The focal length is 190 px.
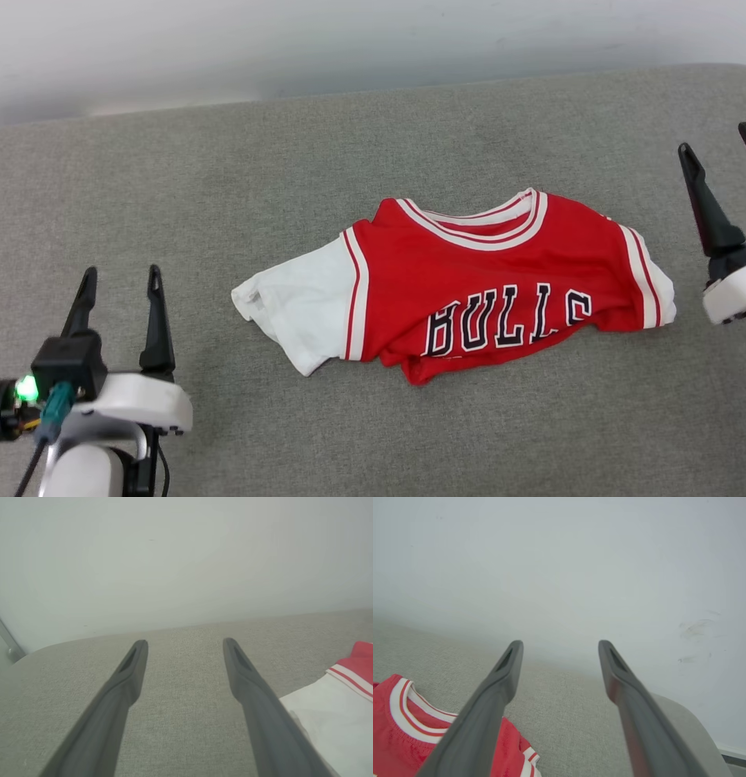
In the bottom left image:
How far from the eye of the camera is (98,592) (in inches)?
22.47

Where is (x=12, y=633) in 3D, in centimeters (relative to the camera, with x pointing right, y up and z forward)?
(-60.5, 1.1, 65.9)

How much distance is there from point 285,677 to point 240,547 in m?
0.386

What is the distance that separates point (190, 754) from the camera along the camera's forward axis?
0.602 feet

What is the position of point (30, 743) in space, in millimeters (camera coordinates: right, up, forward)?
(-177, -121, 217)

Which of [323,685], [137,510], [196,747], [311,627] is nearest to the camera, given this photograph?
[196,747]

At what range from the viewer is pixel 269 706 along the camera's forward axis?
6.4cm

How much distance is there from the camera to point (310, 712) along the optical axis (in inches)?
7.83

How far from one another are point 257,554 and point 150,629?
394 mm

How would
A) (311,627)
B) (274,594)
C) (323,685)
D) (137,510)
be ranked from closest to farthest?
1. (323,685)
2. (311,627)
3. (137,510)
4. (274,594)

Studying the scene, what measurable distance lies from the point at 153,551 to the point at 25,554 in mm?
357

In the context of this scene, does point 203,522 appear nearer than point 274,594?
Yes

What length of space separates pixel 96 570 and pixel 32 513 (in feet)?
0.652

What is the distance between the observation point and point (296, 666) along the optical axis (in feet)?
0.844

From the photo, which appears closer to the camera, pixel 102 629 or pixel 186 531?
pixel 186 531

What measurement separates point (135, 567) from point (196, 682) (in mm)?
403

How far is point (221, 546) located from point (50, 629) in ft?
2.002

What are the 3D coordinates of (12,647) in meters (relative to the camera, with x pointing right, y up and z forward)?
(-0.604, -0.036, 0.662)

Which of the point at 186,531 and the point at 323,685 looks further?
the point at 186,531

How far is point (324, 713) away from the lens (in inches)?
7.68

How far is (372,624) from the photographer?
322 millimetres

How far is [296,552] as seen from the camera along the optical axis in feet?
1.619

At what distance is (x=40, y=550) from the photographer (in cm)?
50.9
